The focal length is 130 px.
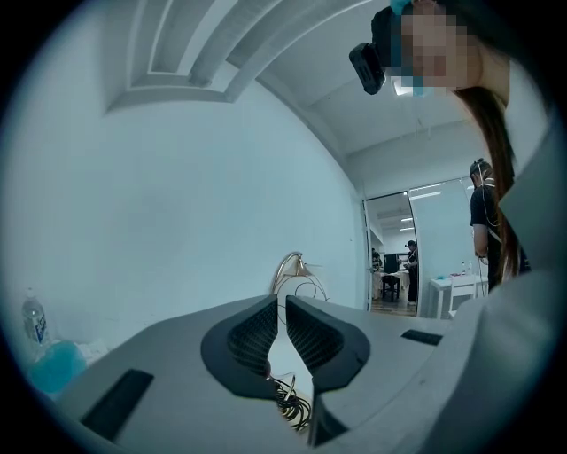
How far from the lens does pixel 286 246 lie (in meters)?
0.76

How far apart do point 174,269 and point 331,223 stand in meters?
1.24

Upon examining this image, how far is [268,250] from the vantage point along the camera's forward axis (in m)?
0.67

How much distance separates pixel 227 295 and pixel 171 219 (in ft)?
1.17

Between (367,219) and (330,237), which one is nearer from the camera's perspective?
(330,237)

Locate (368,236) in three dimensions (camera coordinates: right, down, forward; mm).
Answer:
(1572, 179, 2196)

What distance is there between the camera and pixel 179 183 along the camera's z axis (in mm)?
403

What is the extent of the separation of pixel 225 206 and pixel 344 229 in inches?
54.57

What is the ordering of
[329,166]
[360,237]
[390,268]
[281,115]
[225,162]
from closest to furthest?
[225,162] < [281,115] < [329,166] < [360,237] < [390,268]

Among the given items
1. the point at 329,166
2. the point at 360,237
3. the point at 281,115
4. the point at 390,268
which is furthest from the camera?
the point at 390,268

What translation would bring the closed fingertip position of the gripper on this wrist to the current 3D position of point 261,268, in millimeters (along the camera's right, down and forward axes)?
(-109, 147, 511)

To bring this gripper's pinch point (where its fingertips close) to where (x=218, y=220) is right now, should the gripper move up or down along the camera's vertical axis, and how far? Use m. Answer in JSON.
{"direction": "up", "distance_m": 0.078}

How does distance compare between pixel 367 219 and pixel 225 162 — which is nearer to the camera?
pixel 225 162

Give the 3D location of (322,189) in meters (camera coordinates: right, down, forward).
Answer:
(0.370, -0.352, 1.212)

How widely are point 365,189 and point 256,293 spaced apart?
8.761 ft

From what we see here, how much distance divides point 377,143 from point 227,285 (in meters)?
3.28

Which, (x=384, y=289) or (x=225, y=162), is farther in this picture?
(x=384, y=289)

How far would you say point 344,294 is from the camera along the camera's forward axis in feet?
4.36

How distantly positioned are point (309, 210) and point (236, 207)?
1.932ft

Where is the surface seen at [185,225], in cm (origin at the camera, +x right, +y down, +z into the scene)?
(-34.1, -0.3, 40.9)

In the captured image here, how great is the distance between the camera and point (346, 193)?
6.000 feet

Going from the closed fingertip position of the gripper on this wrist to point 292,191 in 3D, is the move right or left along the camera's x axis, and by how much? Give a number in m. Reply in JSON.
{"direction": "right", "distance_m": 0.058}

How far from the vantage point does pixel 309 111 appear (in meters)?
1.67

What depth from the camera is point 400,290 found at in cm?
267.5

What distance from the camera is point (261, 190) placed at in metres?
0.68

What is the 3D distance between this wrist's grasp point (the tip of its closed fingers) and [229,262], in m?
0.47

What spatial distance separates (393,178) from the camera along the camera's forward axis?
1967 millimetres
